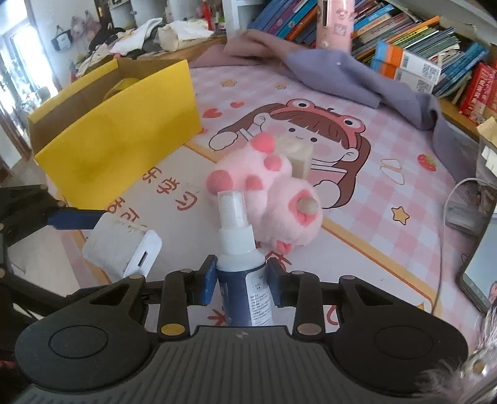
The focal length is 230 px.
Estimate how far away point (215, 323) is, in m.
0.18
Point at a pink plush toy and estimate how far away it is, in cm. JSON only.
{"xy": [270, 201], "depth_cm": 17.4}
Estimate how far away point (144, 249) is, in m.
0.15
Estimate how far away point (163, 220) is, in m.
0.25
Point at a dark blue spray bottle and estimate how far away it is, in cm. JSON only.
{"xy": [242, 273], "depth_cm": 12.5}
